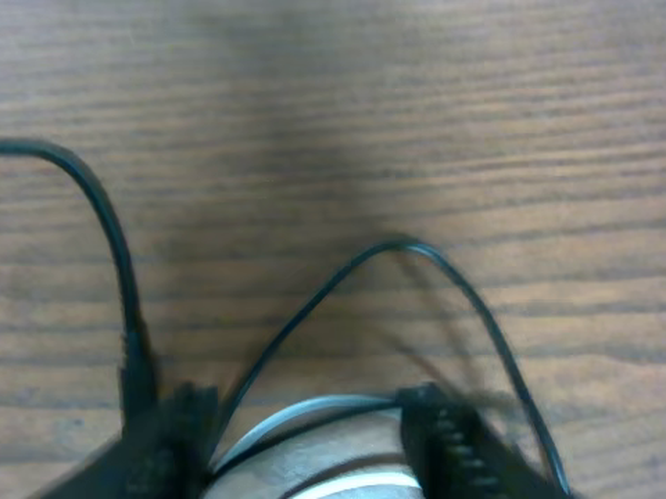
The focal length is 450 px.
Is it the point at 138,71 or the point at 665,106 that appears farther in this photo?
the point at 665,106

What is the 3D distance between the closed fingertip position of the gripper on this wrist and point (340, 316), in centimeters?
5.5

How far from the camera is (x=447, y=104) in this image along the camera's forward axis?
0.168 metres

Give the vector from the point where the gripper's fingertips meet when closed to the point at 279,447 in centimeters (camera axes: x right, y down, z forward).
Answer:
(-1.1, 2.7, 4.4)

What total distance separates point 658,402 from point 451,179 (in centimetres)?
10.1

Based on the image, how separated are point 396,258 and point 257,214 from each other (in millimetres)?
49

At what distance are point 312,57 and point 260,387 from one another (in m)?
0.118

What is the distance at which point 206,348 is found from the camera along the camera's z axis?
0.142m

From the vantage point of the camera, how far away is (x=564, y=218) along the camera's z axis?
0.539 feet

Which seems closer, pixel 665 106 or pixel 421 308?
pixel 421 308

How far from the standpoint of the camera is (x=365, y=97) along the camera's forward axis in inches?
6.51

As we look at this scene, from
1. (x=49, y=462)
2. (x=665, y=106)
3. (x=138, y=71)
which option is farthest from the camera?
(x=665, y=106)

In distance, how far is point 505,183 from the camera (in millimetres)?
164

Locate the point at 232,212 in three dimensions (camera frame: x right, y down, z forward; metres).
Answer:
(-0.034, -0.012, 0.151)

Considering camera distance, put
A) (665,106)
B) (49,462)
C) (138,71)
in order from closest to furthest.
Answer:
(49,462) → (138,71) → (665,106)

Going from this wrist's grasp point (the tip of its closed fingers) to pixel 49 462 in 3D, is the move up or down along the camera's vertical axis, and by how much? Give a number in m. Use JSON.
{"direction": "down", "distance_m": 0.030}

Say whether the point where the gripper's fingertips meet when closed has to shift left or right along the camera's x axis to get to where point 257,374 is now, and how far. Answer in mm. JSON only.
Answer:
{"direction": "left", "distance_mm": 18}

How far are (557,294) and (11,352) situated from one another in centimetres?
18.0

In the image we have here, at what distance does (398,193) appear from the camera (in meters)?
0.159

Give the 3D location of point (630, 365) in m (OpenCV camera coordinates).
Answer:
(0.100, 0.039, 0.156)

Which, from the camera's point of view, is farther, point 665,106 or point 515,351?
point 665,106

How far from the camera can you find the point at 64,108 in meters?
0.152

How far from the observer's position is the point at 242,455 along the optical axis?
13.7 cm

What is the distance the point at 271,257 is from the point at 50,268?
72mm

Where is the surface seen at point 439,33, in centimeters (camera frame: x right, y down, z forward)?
(4.0, -8.3, 17.4)

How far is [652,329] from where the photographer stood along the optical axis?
0.160 metres

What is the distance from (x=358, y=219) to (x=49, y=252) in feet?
0.338
